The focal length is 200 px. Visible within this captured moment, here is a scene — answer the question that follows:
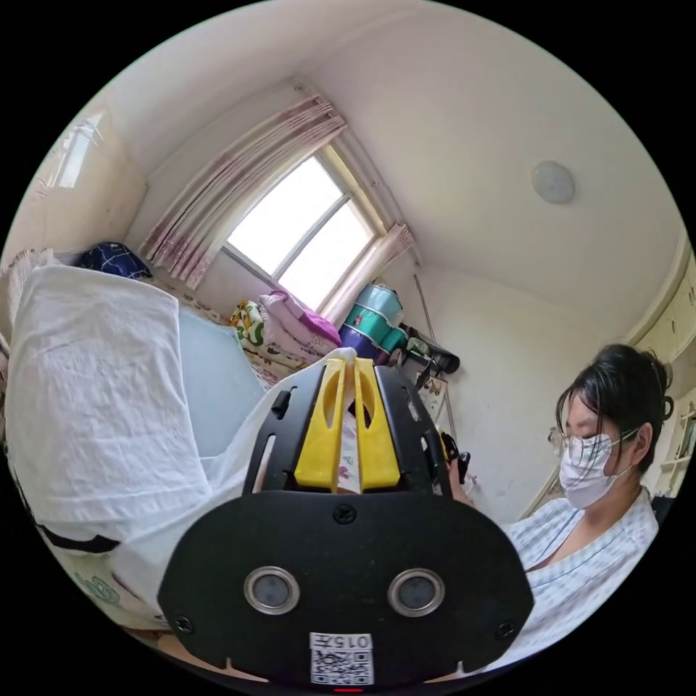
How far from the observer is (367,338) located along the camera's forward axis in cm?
238.0

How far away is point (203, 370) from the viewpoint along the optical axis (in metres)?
0.751

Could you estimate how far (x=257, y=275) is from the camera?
1.947 metres

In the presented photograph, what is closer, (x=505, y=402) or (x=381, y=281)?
(x=505, y=402)

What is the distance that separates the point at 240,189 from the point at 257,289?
1027 millimetres

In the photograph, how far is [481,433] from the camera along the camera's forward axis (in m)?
2.052

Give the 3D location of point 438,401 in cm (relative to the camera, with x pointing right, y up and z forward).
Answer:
(114.6, -59.3, 243.1)

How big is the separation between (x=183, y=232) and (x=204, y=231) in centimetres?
19.7

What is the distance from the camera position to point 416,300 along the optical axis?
10.684 feet

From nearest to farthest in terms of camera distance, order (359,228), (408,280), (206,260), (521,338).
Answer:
(206,260) < (521,338) < (359,228) < (408,280)

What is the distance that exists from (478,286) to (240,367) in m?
3.335

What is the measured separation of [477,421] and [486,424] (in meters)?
0.117

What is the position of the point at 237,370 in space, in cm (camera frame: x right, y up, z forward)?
(-60.3, -8.1, 100.1)

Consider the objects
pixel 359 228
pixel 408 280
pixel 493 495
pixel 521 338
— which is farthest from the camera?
pixel 408 280

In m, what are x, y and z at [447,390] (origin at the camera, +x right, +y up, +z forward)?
(1.285, -0.463, 2.470)

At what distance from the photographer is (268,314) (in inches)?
59.21

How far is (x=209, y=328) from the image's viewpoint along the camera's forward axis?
122.8 cm

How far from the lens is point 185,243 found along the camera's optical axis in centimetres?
123.8

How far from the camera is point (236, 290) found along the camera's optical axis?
1.803 metres

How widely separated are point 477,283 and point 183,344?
142.85 inches

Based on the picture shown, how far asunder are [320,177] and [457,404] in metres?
3.416

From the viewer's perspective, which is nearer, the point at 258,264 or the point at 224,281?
the point at 224,281

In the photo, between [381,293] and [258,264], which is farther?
[381,293]
